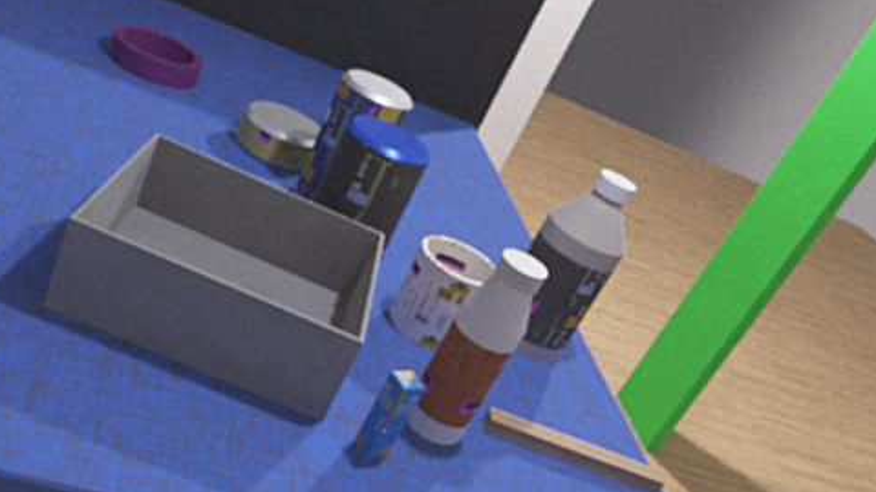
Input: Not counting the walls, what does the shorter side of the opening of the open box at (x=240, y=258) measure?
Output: approx. 15.8 centimetres
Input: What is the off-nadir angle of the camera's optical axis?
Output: approx. 68°
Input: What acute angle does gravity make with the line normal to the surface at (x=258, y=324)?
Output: approx. 90°
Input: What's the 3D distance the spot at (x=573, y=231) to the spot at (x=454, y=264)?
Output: approx. 9.7 centimetres
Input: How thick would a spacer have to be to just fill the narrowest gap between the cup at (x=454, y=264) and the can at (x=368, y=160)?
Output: approx. 4.0 centimetres
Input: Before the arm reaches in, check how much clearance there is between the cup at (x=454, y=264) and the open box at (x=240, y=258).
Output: approx. 3.1 centimetres
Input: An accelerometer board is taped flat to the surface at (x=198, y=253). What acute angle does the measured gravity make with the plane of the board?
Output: approx. 90°
